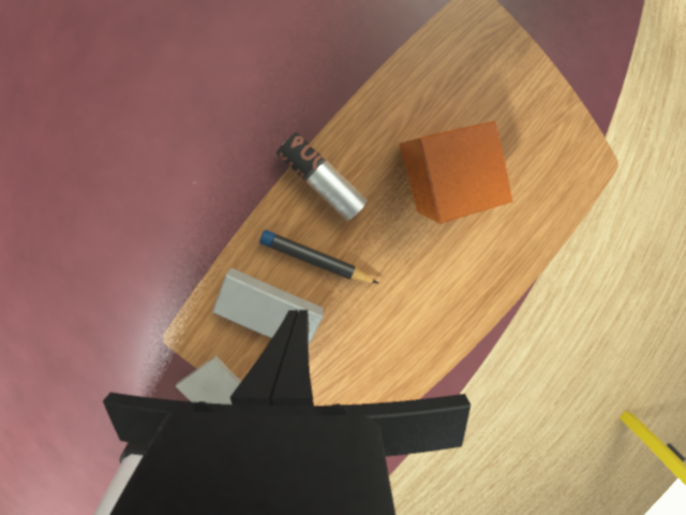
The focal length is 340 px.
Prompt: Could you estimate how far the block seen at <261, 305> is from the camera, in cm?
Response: Its depth is about 24.9 centimetres.

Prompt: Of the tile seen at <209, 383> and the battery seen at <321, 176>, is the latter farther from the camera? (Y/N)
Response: N.

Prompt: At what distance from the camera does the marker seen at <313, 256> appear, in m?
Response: I'd estimate 0.249 metres.

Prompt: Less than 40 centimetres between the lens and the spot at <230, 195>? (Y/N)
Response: Y.

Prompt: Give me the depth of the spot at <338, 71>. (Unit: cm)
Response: About 22.5 centimetres from the camera.

